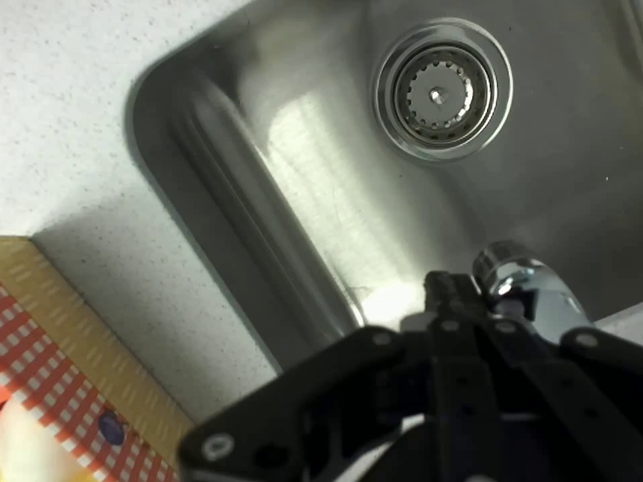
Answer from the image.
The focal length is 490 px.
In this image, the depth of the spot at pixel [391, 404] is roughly 12.2cm.
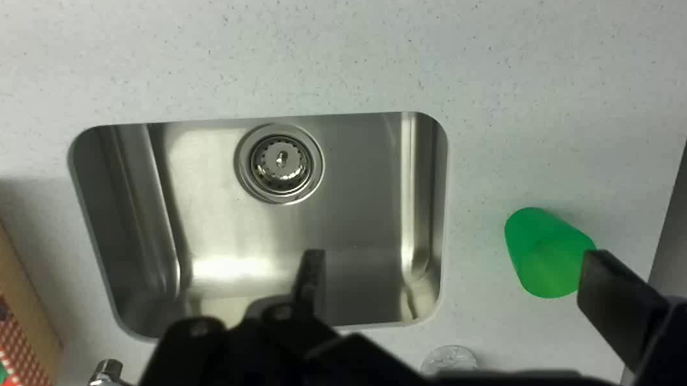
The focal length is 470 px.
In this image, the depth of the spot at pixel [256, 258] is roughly 70.2cm.
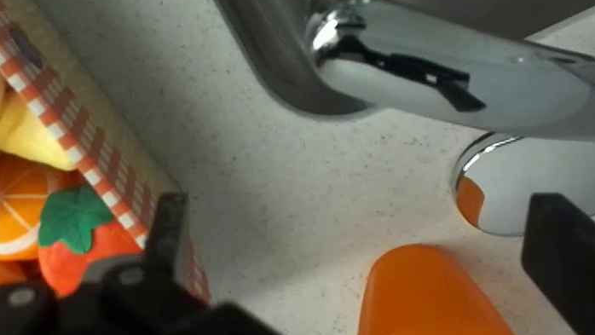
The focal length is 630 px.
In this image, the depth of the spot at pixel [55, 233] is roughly 25.7cm.
